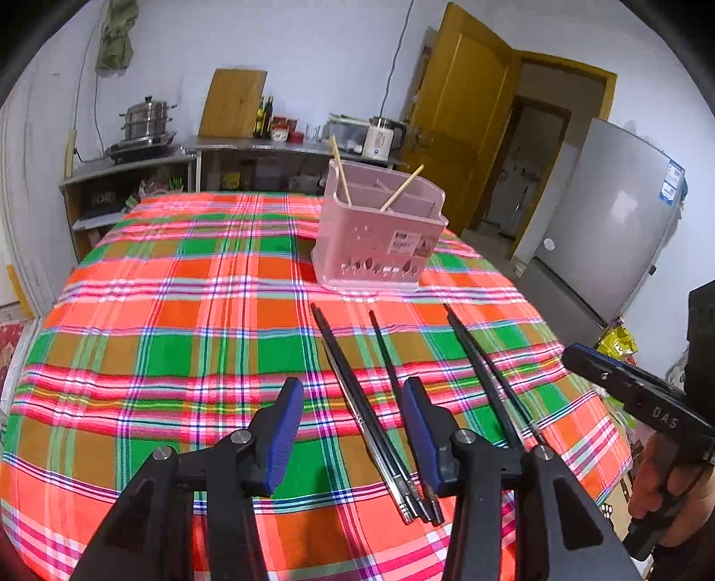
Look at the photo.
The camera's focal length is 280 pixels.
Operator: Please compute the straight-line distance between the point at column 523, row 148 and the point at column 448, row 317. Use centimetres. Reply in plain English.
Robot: Taking depth into account, the point at column 523, row 148 and the point at column 448, row 317 are 400.4 centimetres apart.
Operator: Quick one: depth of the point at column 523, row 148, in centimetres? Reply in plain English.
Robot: The estimated depth of the point at column 523, row 148 from the camera is 276.3 centimetres.
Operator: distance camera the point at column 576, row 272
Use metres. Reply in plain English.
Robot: Measured from the camera, the point at column 576, row 272 is 0.868 metres away.
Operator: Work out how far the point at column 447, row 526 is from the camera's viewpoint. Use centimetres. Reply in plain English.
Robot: The depth of the point at column 447, row 526 is 15.2 centimetres.
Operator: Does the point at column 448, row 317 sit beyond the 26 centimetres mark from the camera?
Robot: yep
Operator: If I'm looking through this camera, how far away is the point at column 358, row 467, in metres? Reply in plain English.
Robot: The point at column 358, row 467 sits 0.182 metres from the camera.
